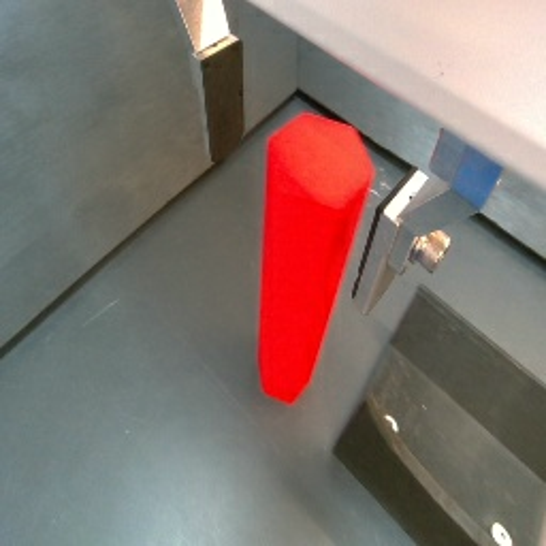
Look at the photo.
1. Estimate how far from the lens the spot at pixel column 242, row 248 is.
The spot at pixel column 242, row 248 sits 0.296 m from the camera.
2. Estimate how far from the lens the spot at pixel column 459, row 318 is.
The spot at pixel column 459, row 318 sits 0.231 m from the camera.
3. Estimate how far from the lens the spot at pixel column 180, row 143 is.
The spot at pixel column 180, row 143 sits 0.311 m from the camera.
